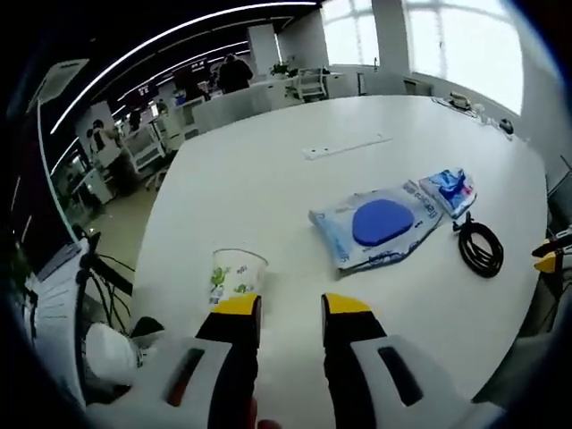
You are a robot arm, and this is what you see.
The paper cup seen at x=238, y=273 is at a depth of 190 millimeters.
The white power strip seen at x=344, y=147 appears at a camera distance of 469 millimeters.
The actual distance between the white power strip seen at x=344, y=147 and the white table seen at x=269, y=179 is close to 223 millimeters.
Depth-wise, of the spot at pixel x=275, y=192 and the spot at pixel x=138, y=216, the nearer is the spot at pixel x=275, y=192.
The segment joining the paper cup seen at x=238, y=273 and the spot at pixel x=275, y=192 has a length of 213 millimeters.
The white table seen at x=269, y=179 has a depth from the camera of 412 millimeters.
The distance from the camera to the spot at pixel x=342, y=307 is 88 millimeters.
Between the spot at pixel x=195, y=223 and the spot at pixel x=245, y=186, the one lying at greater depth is the spot at pixel x=245, y=186.
